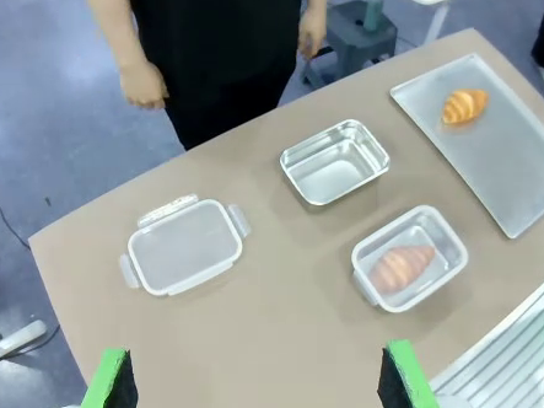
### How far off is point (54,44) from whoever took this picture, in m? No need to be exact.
2.18 m

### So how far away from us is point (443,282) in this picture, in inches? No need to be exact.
28 in

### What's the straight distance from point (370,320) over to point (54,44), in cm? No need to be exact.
228 cm

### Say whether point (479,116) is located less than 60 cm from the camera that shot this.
no

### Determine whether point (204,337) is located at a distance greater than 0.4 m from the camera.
yes

